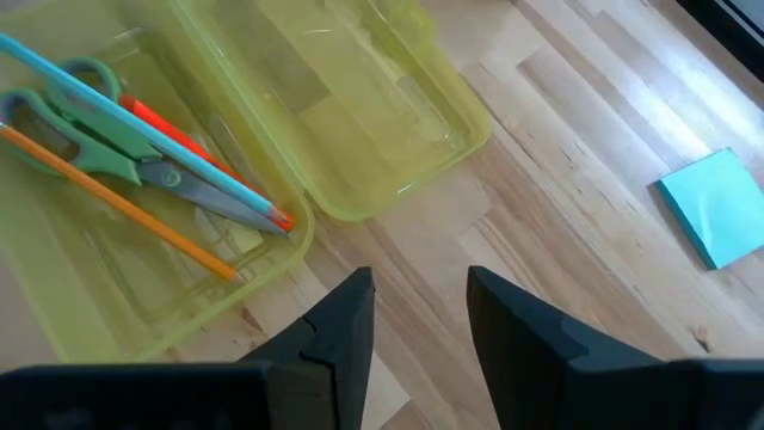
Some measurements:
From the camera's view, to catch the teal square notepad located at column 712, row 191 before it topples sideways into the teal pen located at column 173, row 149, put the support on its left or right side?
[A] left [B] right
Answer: A
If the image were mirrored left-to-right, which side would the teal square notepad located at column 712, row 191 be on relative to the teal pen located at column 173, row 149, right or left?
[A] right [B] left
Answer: B
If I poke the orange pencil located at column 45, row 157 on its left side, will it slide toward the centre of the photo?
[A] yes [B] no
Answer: A
